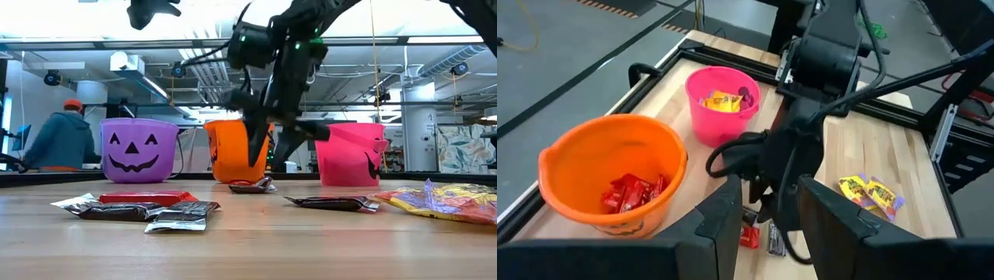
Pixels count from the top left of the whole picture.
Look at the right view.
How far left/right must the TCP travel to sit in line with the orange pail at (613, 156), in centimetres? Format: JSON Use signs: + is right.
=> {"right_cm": -22.0}
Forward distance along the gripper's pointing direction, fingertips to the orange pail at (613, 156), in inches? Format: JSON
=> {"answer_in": 10.3}
